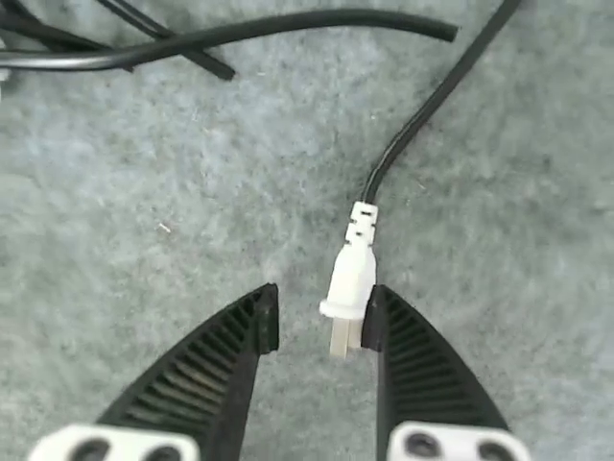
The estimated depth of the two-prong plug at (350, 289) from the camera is 14 cm.
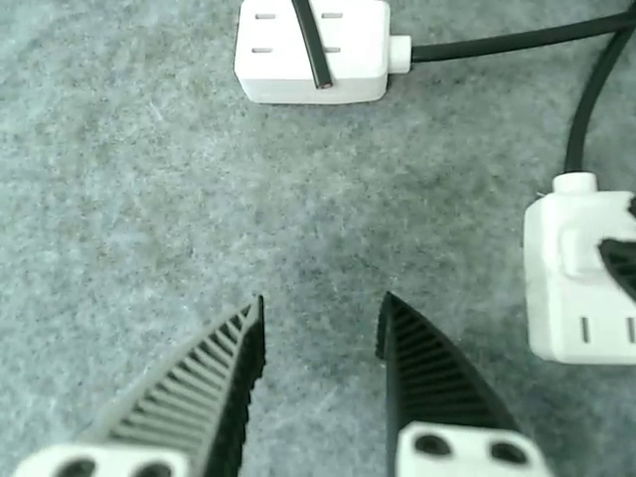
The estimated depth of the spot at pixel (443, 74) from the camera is 16 cm.
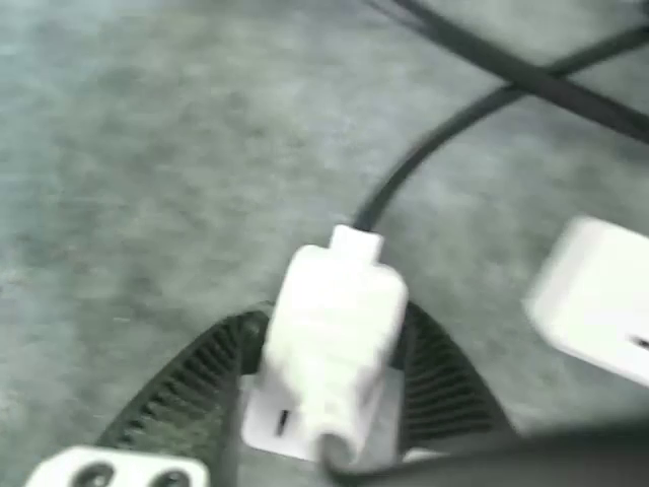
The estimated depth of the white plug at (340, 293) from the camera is 10 cm.
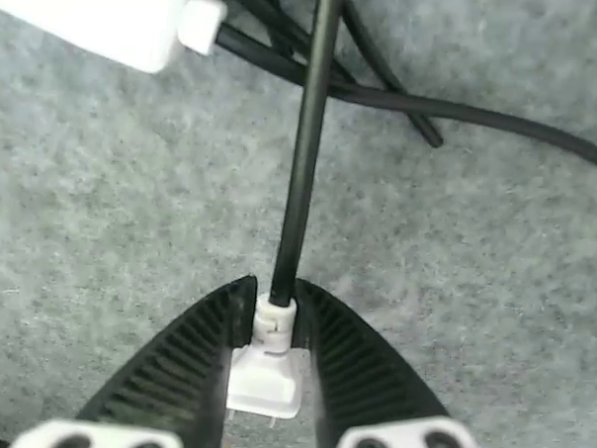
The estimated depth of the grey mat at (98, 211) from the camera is 14 cm.
